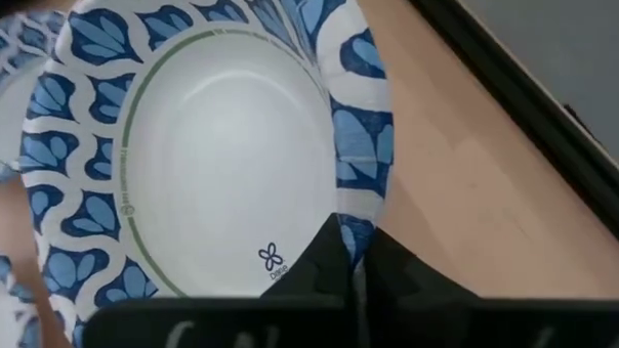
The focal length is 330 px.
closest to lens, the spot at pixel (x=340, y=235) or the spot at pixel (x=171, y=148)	The spot at pixel (x=340, y=235).
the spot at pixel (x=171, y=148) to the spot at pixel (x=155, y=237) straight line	4.7 centimetres.
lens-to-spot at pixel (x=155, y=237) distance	17.0 centimetres.
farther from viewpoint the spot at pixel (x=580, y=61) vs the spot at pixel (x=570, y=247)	The spot at pixel (x=580, y=61).
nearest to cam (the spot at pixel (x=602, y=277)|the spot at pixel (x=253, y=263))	The spot at pixel (x=253, y=263).
